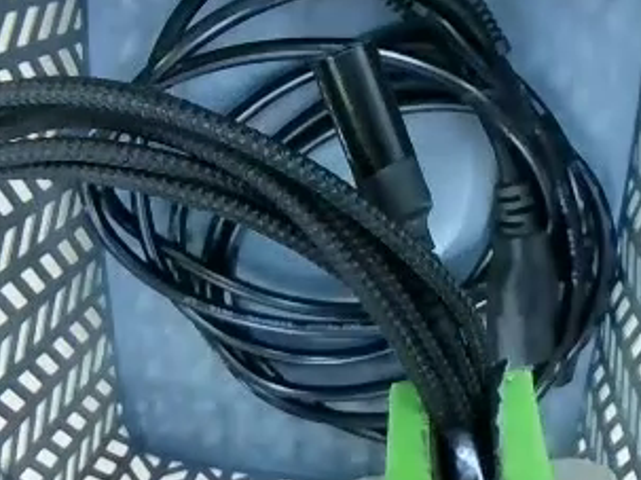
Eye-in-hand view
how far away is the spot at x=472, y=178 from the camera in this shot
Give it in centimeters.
~26.9 centimeters.

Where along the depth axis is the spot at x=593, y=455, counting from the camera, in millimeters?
~270 millimeters.

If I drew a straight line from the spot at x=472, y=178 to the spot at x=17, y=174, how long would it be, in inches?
~6.8 inches.

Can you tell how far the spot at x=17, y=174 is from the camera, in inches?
~5.5 inches.

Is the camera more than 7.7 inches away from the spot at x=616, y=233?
Yes.

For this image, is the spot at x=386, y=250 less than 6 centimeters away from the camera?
No.

